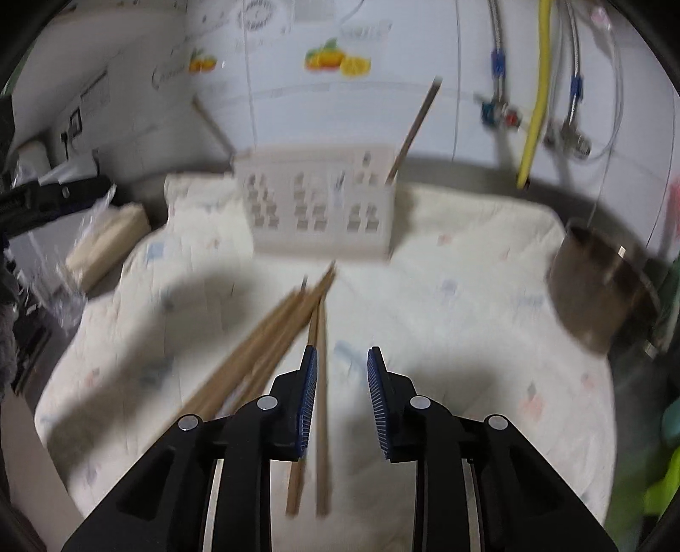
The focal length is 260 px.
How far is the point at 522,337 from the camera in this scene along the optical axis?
229mm

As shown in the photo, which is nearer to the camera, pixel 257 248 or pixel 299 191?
pixel 299 191

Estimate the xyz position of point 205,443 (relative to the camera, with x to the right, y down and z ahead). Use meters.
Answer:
(-0.041, 0.047, 0.062)

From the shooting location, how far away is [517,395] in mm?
182

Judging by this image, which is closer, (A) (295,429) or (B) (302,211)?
(A) (295,429)

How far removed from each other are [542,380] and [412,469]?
156 millimetres

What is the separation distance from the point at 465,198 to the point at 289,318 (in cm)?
31.5

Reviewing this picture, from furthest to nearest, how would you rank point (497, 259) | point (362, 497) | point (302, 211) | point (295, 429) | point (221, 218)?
point (221, 218) > point (497, 259) > point (302, 211) > point (362, 497) > point (295, 429)

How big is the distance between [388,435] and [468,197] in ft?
1.27

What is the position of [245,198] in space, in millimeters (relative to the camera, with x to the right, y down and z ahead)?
(-118, -114, 301)

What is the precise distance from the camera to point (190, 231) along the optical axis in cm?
41.5

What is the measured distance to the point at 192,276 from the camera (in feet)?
1.08

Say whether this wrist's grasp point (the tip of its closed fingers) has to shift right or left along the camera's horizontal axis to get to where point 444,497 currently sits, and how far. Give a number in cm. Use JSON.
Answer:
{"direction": "right", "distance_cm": 2.3}

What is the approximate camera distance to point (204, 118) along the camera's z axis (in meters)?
0.36

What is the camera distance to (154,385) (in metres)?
0.20

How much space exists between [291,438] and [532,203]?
0.47 m

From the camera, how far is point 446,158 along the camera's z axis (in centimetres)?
34.9

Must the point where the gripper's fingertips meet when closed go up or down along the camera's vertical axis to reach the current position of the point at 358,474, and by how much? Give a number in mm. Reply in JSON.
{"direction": "down", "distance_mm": 95}

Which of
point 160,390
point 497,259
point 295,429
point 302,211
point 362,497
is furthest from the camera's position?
point 497,259

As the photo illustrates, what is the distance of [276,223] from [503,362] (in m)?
0.30

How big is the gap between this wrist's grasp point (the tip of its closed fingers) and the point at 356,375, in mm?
96

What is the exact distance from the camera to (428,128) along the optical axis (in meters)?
0.33

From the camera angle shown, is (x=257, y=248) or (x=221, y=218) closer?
(x=257, y=248)

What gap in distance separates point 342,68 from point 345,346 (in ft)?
1.25

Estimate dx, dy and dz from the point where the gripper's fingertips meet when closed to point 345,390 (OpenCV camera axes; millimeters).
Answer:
(4, 48, 77)

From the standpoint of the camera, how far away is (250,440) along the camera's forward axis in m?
0.06

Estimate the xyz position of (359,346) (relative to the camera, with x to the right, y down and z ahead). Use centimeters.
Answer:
(1.9, 5.4, 23.9)
